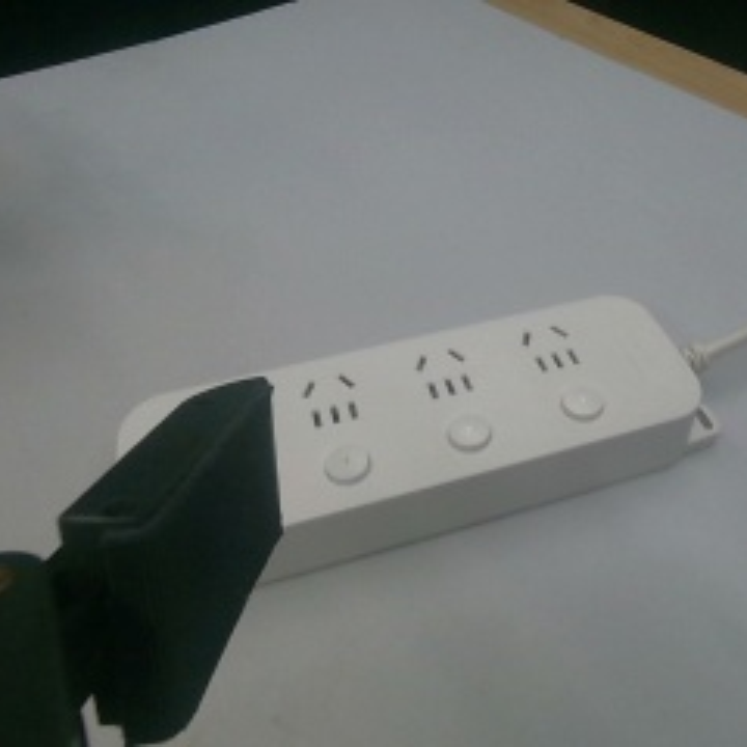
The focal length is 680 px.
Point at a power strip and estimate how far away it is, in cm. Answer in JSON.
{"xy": [468, 424], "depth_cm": 23.4}
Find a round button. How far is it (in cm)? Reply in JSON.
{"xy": [347, 462], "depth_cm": 22.3}
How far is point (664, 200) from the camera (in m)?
0.38
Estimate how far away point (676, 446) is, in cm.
25.1
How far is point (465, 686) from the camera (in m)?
0.21
